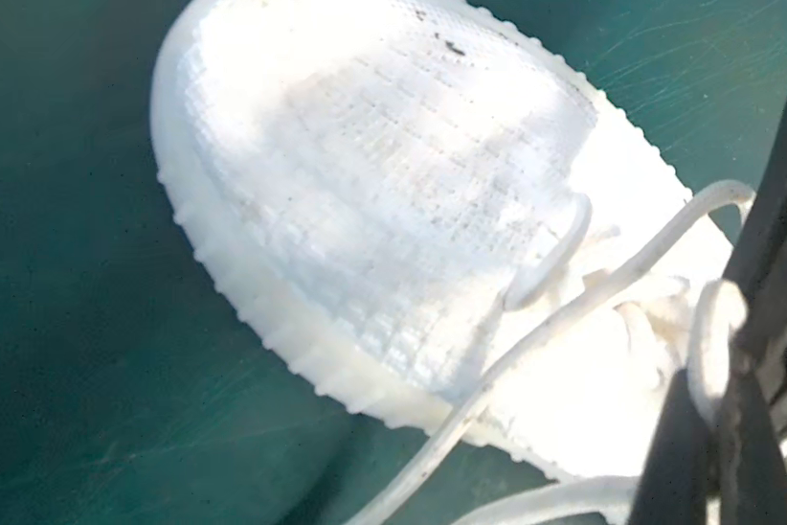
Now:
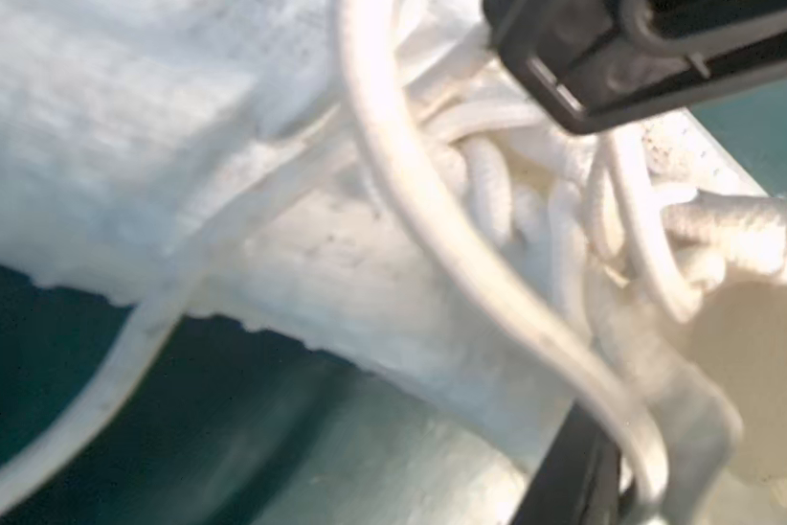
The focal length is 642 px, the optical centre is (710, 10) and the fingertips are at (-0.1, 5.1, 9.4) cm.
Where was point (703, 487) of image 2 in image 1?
out of view
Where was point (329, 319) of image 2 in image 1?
[537, 435]
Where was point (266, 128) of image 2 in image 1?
[509, 301]
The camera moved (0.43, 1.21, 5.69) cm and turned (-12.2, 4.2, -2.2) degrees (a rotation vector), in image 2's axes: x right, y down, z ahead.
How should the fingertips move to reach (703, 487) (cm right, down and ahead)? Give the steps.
Same point in image 1: out of view, so can't triangulate
Estimated depth ≈ 9.0 cm
Right of the camera ≈ -0.1 cm
Down from the camera ≈ 6.2 cm
Offset = (right, down, depth) − fingertips = (-0.1, 6.2, 9.0) − (-0.1, 5.1, 9.4) = (0.0, 1.1, -0.4) cm
Between the fingers? yes
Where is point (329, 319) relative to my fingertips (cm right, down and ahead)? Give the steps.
Same point in image 1: (537, 435)
Lens distortion: small
Without the rotation = (537, 435) rotated by (12.2, -4.2, 2.2) degrees = (494, 260)
Disparity in x = 494 − 329 = 165 px
Pixels from centre = 494 − 710 = -216 px
Depth = (focal length × move right − pixels from centre × move ahead) ÷ disparity = (642 × 0.43 − (-216) × 5.69) ÷ 165 = (276.06 − (-1229.04)) ÷ 165 = 1505.1 ÷ 165 = 9.1 cm
Right of the camera ≈ -5.4 cm
Down from the camera ≈ 4.1 cm
Offset = (right, down, depth) − fingertips = (-5.4, 4.1, 9.1) − (-0.1, 5.1, 9.4) = (-5.3, -1.0, -0.3) cm
Between the fingers? no
